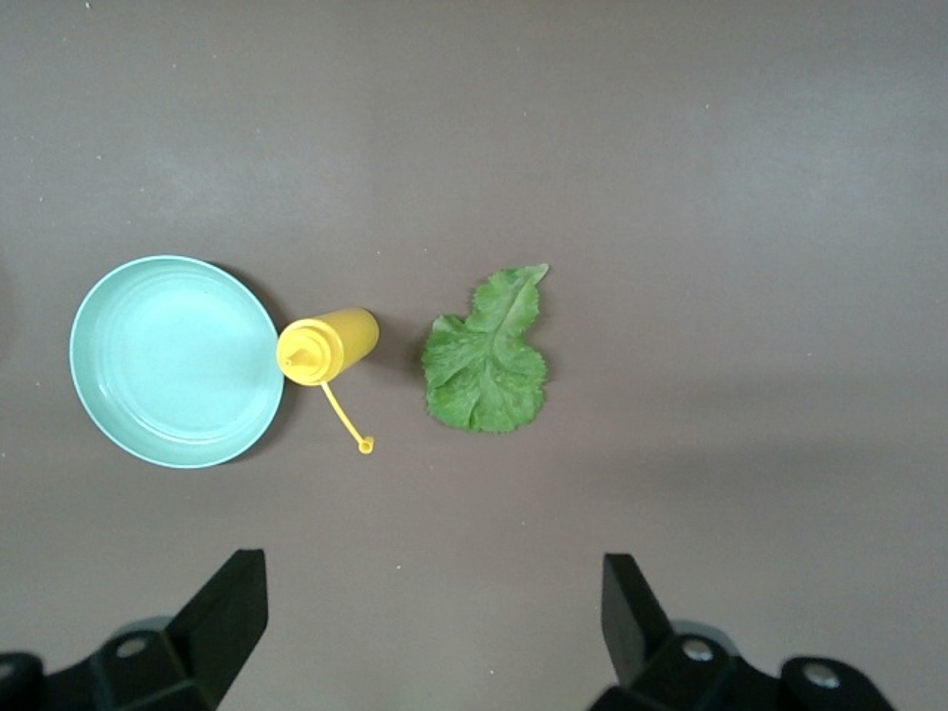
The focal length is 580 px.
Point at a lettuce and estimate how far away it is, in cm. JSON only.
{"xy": [488, 356], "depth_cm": 53.0}
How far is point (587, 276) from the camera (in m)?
0.524
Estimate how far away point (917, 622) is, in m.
0.574
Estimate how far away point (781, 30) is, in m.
0.483
